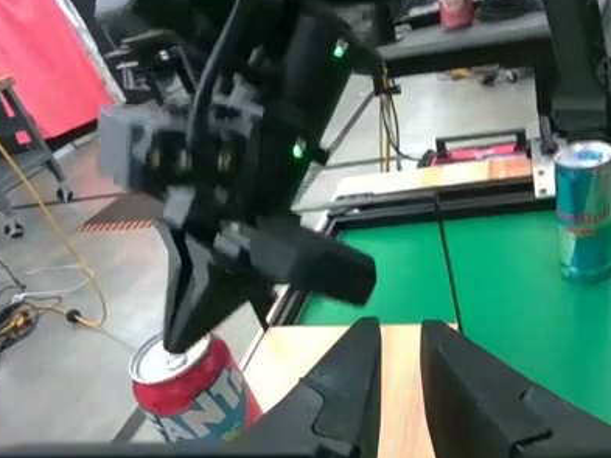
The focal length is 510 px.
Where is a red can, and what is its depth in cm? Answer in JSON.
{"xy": [196, 399], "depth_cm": 30.9}
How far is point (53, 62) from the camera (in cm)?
478.3
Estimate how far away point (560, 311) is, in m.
0.492
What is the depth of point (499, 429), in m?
0.063
